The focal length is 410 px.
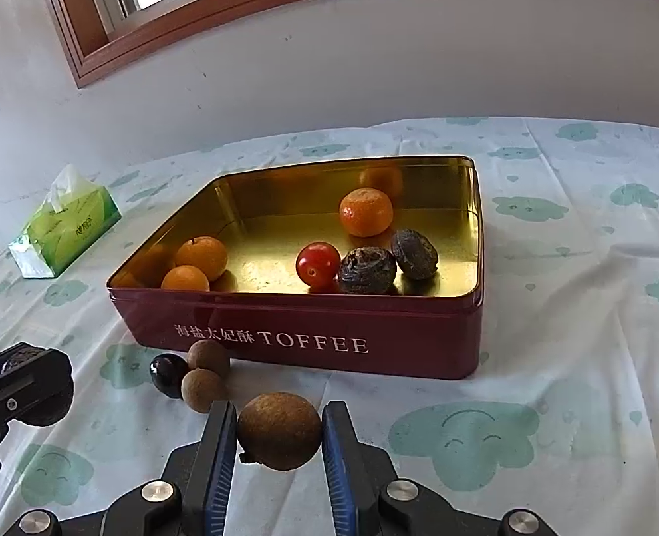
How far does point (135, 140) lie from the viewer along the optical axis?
2.874 feet

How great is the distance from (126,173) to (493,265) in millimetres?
691

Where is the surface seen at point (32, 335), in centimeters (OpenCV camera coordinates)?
(-28.0, 5.8, 31.1)

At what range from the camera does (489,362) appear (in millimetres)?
199

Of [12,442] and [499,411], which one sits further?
[12,442]

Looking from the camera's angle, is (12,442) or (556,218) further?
(556,218)

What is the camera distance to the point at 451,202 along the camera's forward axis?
1.065 ft

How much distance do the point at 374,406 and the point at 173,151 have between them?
2.769 ft

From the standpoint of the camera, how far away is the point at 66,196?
0.42 metres

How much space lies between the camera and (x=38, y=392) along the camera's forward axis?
130 millimetres

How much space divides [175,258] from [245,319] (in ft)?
0.41

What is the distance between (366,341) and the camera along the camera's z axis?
19.6 cm

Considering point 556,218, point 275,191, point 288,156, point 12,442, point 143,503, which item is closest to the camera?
point 143,503

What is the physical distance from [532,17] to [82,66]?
94.3 cm

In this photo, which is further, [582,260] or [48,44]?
[48,44]

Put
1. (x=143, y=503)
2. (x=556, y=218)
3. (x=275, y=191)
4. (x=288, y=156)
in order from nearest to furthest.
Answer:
(x=143, y=503)
(x=556, y=218)
(x=275, y=191)
(x=288, y=156)

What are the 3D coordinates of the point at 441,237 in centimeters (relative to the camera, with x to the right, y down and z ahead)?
(8.5, -2.4, 30.3)

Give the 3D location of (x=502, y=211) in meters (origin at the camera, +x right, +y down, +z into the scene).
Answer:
(0.146, -0.050, 0.322)

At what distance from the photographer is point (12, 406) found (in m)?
0.12

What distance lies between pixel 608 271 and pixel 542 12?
0.50 metres

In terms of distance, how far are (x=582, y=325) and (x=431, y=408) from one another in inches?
4.19

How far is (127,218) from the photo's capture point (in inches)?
19.47

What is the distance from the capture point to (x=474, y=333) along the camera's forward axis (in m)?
0.18
